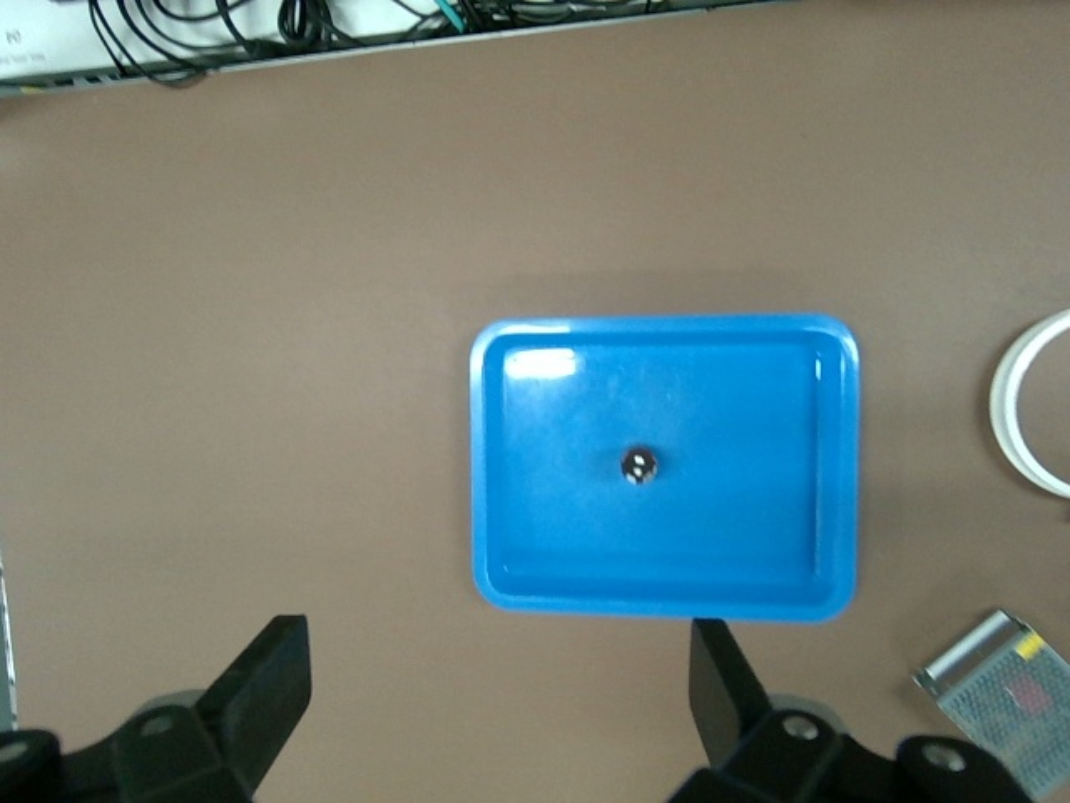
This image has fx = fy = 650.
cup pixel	Cup not found
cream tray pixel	Not in this picture
